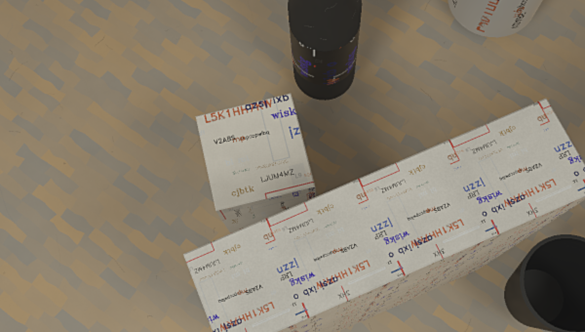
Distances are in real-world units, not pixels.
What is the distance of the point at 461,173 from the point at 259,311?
12.3 centimetres

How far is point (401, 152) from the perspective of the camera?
2.285ft

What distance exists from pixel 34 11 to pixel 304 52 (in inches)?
12.45

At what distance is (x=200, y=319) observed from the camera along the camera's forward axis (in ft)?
2.173

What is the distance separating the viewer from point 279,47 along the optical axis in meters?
0.730

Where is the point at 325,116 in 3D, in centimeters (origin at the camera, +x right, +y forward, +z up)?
(3.2, 70.9, 4.8)

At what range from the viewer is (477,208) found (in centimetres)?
37.1

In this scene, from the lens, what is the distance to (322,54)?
0.609 meters

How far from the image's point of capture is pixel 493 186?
37.4cm

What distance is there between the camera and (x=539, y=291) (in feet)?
2.146

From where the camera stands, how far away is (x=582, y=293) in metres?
0.617

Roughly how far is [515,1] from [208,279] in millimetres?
420

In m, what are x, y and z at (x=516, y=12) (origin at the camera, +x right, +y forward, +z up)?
(0.203, 0.668, 0.140)
